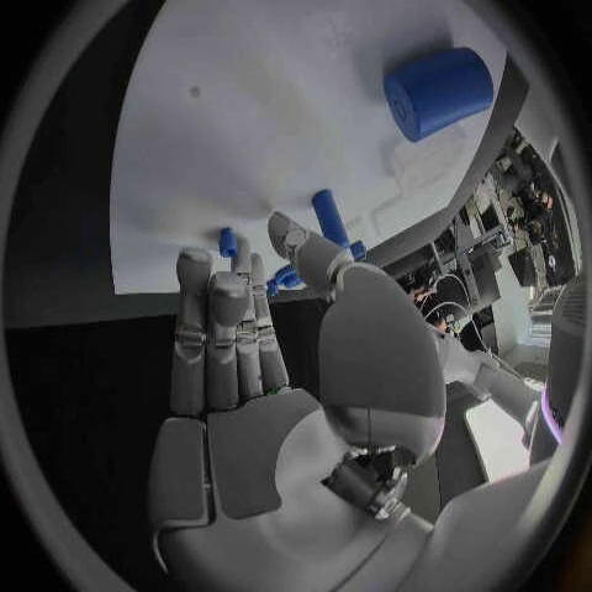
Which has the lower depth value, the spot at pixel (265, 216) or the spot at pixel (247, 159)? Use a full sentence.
The nearer to the camera, of the spot at pixel (265, 216) and the spot at pixel (247, 159), is the spot at pixel (247, 159).
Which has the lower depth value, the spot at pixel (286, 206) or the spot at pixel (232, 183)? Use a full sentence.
The nearer to the camera, of the spot at pixel (286, 206) and the spot at pixel (232, 183), is the spot at pixel (232, 183).
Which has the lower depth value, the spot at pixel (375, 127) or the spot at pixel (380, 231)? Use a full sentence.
The nearer to the camera, of the spot at pixel (375, 127) and the spot at pixel (380, 231), is the spot at pixel (375, 127).
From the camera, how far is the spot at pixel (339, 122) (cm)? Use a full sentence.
The z-distance from the camera to the spot at pixel (339, 122) is 7.2 cm.
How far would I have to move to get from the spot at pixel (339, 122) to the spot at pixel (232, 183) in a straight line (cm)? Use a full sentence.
The vector from the spot at pixel (339, 122) to the spot at pixel (232, 183) has a length of 6.8 cm.
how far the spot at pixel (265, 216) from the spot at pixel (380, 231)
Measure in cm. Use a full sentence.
The distance from the spot at pixel (265, 216) to the spot at pixel (380, 231) is 21.3 cm.
